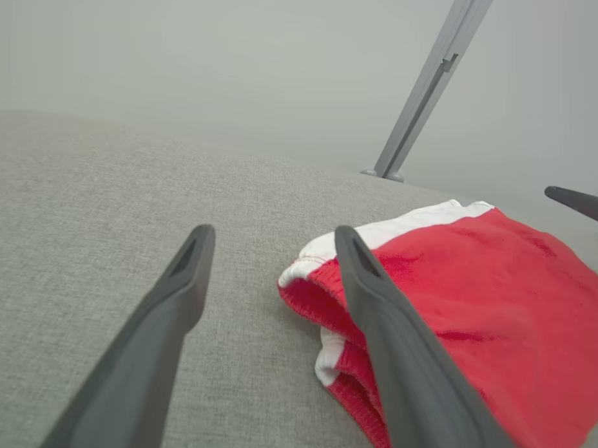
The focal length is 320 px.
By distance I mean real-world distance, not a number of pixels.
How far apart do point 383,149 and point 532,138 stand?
1.068 feet

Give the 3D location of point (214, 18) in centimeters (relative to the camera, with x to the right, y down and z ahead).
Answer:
(-14.8, -36.1, 53.3)

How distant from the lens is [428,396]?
0.190ft

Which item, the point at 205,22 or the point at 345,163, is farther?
the point at 345,163

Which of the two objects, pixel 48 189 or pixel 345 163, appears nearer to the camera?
pixel 48 189

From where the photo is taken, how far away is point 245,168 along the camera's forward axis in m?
0.343

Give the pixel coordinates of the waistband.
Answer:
[324,300]

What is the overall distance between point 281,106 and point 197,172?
1.250 ft

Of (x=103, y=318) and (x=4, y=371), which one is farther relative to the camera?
(x=103, y=318)

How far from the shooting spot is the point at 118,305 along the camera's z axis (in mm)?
178

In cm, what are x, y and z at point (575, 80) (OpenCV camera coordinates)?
(54.8, -28.4, 62.2)

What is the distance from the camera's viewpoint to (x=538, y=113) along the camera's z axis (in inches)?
26.19

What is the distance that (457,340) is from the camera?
0.180 m

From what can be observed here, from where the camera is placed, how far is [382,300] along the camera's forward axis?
0.252 feet

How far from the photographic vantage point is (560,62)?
1.966 ft

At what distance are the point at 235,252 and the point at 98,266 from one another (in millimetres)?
88

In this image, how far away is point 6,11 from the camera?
511mm

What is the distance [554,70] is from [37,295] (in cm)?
85.0
